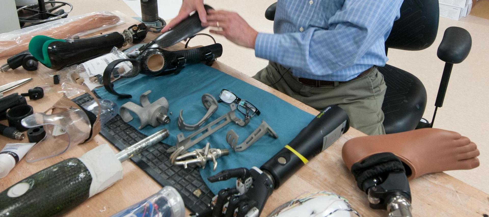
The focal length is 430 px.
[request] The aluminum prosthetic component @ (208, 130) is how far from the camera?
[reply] From the viewpoint of this photo, the aluminum prosthetic component @ (208, 130) is 902 mm away.
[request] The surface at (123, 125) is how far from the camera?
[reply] From the viewpoint of this photo, the surface at (123, 125) is 929 mm away.
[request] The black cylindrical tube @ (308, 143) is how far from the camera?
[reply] From the viewpoint of this photo, the black cylindrical tube @ (308, 143) is 816 mm away.
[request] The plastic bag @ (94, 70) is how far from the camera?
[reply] From the viewpoint of this photo, the plastic bag @ (94, 70) is 1082 mm away.
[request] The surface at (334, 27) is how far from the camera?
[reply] From the viewpoint of this photo, the surface at (334, 27) is 964 mm away.
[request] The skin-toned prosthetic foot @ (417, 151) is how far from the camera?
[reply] From the viewpoint of this photo, the skin-toned prosthetic foot @ (417, 151) is 765 mm away.
